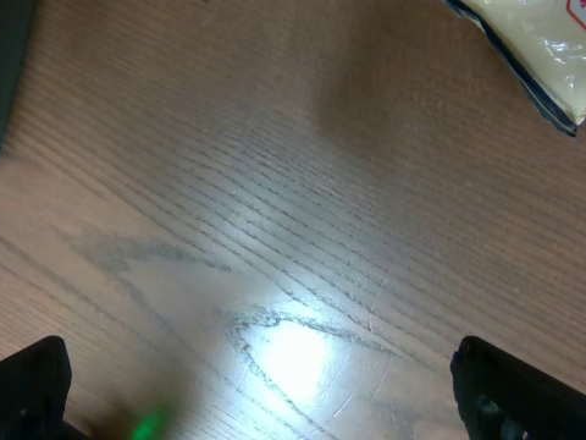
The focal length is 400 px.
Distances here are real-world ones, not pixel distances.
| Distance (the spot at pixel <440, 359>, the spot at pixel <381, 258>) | 67 mm |
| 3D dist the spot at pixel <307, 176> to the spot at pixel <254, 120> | 40 mm |
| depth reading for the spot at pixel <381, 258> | 216 mm |
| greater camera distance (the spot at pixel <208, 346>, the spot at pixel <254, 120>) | the spot at pixel <208, 346> |
